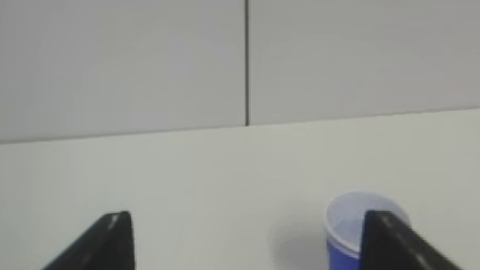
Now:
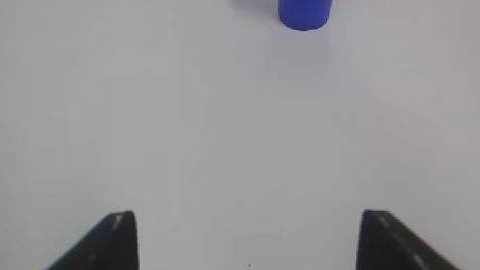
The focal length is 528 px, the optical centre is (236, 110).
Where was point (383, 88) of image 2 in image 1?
out of view
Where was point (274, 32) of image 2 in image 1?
out of view
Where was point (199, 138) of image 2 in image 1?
out of view
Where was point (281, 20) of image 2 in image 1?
out of view
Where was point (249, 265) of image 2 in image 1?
out of view
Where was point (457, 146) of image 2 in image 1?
out of view
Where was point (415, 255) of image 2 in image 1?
on the gripper
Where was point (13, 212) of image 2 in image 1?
out of view
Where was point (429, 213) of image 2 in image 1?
out of view
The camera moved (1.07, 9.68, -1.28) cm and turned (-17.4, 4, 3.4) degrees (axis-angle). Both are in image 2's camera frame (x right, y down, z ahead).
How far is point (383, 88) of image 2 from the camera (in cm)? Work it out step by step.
In image 1: out of view, so can't triangulate
Depth ≈ 45.6 cm
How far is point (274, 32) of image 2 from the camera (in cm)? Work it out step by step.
In image 1: out of view, so can't triangulate
Depth ≈ 50.2 cm
